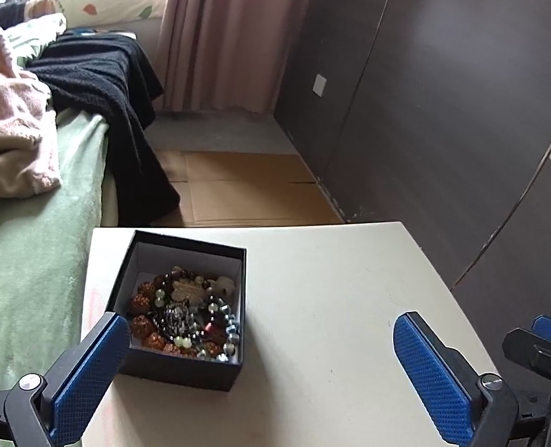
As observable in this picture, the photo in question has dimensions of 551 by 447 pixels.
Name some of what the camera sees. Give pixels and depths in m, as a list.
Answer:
- table (334, 276): 0.367 m

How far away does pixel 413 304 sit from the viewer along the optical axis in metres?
0.359

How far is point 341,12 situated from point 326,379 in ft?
4.474

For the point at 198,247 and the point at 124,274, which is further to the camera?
the point at 198,247

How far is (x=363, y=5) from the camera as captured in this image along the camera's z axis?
38.60 inches

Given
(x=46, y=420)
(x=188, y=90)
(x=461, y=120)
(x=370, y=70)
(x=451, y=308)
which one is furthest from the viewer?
(x=188, y=90)

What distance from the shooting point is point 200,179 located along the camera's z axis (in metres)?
1.200

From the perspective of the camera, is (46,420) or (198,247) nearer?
(46,420)

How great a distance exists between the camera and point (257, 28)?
135.4cm

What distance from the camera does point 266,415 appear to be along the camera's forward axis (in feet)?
0.744

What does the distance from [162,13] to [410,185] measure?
1359 millimetres

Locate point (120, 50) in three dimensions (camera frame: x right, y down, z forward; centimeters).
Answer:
(-51.1, -58.2, 85.2)

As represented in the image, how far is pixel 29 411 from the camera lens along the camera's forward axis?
0.047 metres

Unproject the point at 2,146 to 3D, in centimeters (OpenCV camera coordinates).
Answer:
(-36.4, -10.5, 29.7)

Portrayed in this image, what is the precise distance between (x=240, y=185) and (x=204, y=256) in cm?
96.5

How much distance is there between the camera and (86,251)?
1.069ft

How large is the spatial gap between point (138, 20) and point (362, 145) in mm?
1224

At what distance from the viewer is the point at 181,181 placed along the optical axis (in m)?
1.164
